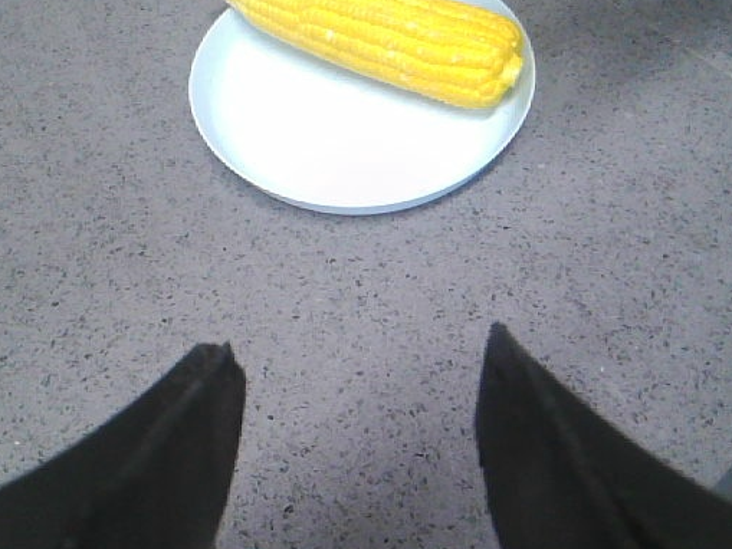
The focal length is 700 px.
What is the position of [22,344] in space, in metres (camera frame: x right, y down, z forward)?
(-0.155, 0.031, 0.322)

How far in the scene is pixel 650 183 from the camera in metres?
0.344

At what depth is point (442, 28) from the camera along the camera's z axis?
1.122ft

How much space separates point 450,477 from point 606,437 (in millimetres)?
202

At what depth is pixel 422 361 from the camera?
0.306 m

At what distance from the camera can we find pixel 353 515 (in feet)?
0.912

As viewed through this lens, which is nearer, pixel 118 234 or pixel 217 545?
pixel 217 545

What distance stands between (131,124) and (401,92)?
0.150 metres

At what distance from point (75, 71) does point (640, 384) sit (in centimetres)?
34.7

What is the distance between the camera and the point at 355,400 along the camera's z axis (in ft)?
0.984

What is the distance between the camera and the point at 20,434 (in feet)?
0.990

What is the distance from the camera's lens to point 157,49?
0.414 m

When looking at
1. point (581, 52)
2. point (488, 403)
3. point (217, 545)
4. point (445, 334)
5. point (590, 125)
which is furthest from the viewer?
point (581, 52)

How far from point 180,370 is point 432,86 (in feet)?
0.914

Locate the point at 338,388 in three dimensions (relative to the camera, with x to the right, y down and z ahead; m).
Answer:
(-0.012, 0.048, 0.303)

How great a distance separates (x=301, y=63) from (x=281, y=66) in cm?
1.2

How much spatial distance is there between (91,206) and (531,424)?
0.311m

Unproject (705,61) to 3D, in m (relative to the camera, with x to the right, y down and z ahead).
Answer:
(0.184, -0.116, 0.381)

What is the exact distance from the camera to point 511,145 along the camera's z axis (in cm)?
36.1

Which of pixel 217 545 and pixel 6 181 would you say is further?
pixel 6 181

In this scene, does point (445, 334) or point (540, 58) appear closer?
point (445, 334)

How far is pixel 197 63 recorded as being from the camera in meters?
0.376

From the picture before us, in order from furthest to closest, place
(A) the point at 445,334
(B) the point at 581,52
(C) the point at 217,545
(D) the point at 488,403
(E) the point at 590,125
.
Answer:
1. (B) the point at 581,52
2. (E) the point at 590,125
3. (A) the point at 445,334
4. (C) the point at 217,545
5. (D) the point at 488,403
